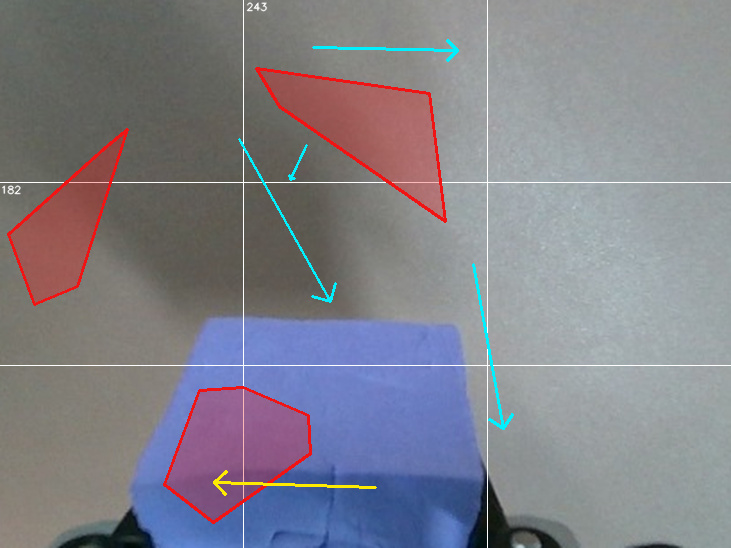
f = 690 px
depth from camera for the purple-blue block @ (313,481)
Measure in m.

0.120 m

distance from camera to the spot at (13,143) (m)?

0.255 m

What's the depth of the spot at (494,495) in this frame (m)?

0.136 m

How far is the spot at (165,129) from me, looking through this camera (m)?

0.252 m

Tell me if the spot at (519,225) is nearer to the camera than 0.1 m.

no

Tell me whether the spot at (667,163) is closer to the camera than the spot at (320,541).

no

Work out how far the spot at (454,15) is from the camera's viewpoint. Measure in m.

0.238 m

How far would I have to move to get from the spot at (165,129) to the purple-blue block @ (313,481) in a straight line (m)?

0.172 m

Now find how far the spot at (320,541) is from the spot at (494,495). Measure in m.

0.035 m

